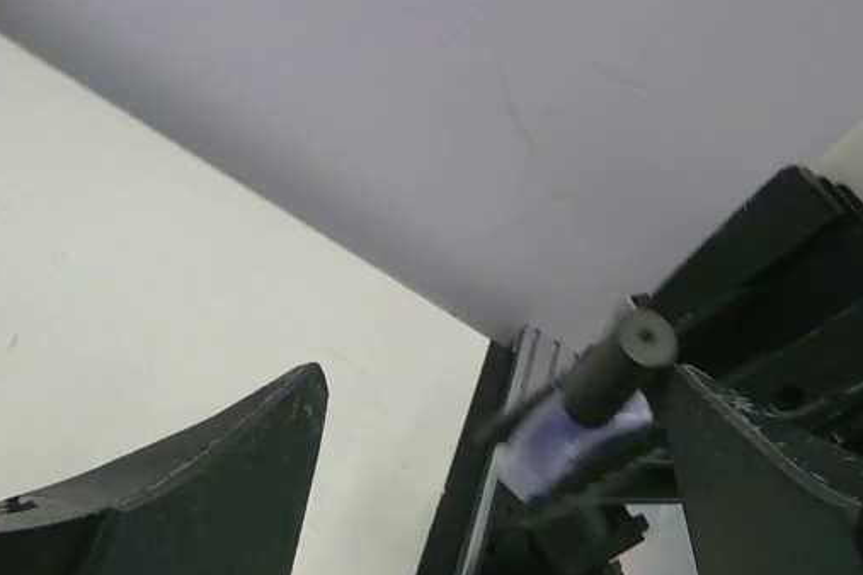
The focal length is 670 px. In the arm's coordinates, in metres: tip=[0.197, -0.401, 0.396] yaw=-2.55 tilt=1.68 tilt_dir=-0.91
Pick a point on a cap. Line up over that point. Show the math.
Cap: at (620, 361)
Where the gripper would land: below the image
Offset right in the image ≈ 0.021 m
Offset up in the image ≈ 0.000 m
Image right, in the arm's axes = (cos(yaw), sin(yaw)) = (cos(-2.55), sin(-2.55)) = (-0.830, -0.558)
Image up, in the arm's axes = (-sin(yaw), cos(yaw)) = (0.558, -0.830)
Move = offset right × image right + offset up × image up = 0.021 × (-0.830, -0.558) + 0.000 × (0.558, -0.830) = (-0.017, -0.012) m
Goal = tip + move = (0.197, -0.401) + (-0.017, -0.012) = (0.180, -0.413) m
Length of the move = √((-0.017)² + (-0.012)²) = 0.021 m
Already lined up (within 0.02 m)? 0.021 ≥ 0.02, so no
